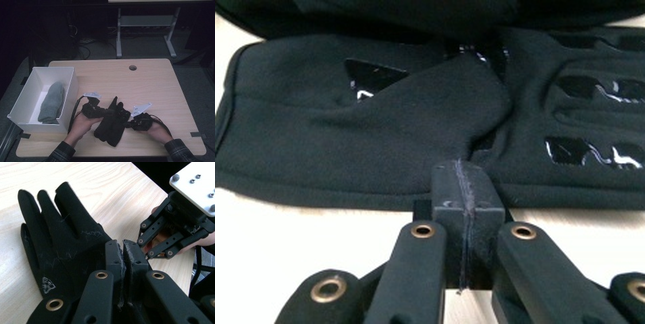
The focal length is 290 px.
Query: Distance of the glove at pixel 365,135 from the lens?
A: 28 centimeters
B: 59 centimeters
C: 13 centimeters
D: 6 centimeters
Result: C: 13 centimeters
Query: Straight-line distance, the glove at pixel 365,135 to the point at 233,257?
A: 8 centimeters
B: 3 centimeters
C: 36 centimeters
D: 16 centimeters
Result: A: 8 centimeters
Query: Is distance camera to the point at 247,212 smaller than 8.4 centimeters?
A: Yes
B: No
Result: B: No
